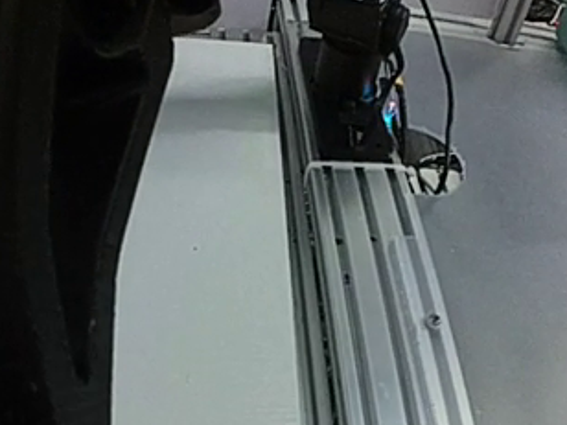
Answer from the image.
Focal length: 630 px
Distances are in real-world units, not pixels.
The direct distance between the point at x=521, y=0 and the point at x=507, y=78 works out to 12.3 centimetres.
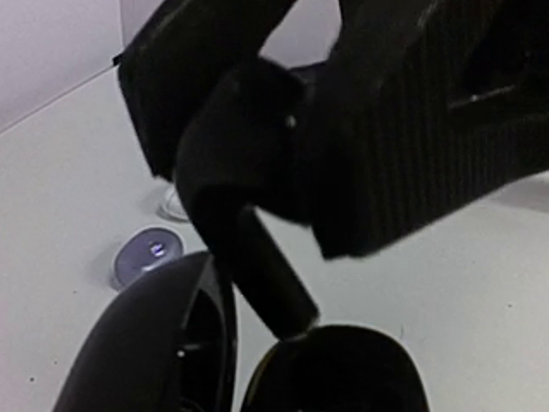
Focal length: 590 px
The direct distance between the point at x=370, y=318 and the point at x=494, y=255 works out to 14.1 centimetres.
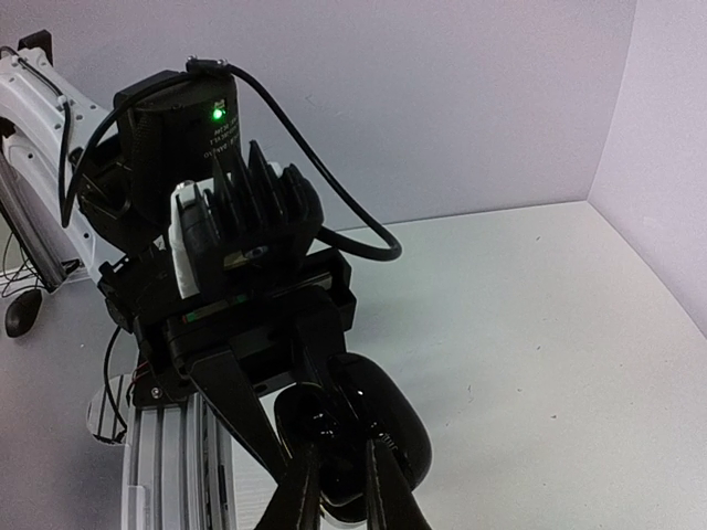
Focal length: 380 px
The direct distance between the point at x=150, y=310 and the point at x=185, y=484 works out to 28.0 centimetres.
